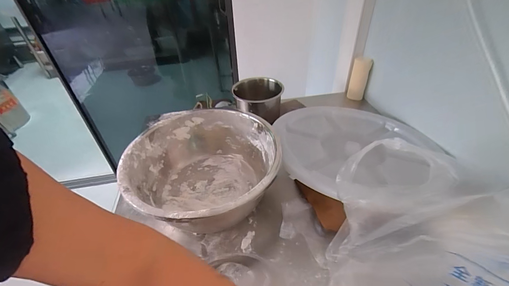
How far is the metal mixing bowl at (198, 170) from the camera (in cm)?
56.4
